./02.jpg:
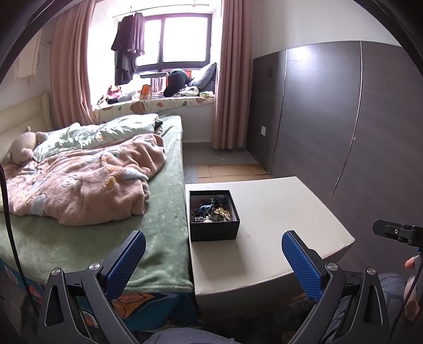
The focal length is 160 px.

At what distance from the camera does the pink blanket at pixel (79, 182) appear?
Depth: 377mm.
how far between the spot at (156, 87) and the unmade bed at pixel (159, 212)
Around 2457mm, point to point.
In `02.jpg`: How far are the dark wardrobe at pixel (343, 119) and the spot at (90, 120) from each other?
The distance is about 2361mm.
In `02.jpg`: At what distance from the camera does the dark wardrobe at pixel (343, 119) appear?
It's about 600mm away.
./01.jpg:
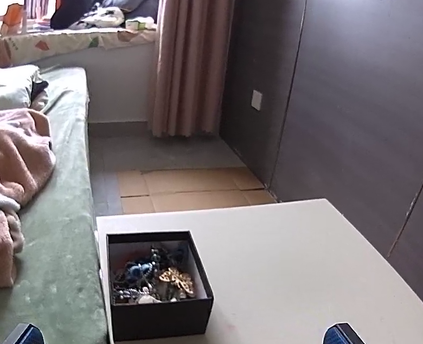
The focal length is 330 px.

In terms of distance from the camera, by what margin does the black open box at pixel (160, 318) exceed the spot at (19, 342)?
That's about 226mm.
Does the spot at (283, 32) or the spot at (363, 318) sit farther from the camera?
The spot at (283, 32) sits farther back.
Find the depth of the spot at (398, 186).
That's 859mm.
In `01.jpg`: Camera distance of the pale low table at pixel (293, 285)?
Maybe 429mm.
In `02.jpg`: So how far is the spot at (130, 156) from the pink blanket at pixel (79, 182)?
Close to 224mm.
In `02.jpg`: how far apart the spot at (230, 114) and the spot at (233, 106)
99mm
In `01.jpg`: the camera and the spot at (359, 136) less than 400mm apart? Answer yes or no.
No
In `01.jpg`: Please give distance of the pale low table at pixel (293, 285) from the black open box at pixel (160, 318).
Roughly 205mm.
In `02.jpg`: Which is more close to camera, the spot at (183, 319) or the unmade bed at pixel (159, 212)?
The spot at (183, 319) sits closer.
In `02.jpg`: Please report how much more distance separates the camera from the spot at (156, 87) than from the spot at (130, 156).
1585mm, approximately.
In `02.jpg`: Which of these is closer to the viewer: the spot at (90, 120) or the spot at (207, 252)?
It's the spot at (207, 252).
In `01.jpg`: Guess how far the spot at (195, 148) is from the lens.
It's roughly 1956mm from the lens.
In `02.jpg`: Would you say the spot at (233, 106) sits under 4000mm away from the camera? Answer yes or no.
Yes
